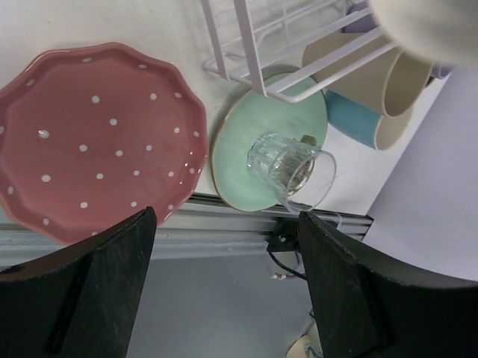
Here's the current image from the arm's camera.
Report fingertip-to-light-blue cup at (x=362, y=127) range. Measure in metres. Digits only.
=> 0.300
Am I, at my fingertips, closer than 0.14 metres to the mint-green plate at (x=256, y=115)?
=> no
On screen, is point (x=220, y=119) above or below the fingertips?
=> above
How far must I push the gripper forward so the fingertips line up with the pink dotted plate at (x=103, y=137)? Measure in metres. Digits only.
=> 0.120
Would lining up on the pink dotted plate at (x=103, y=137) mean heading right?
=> no
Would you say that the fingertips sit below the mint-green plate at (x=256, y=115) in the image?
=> yes
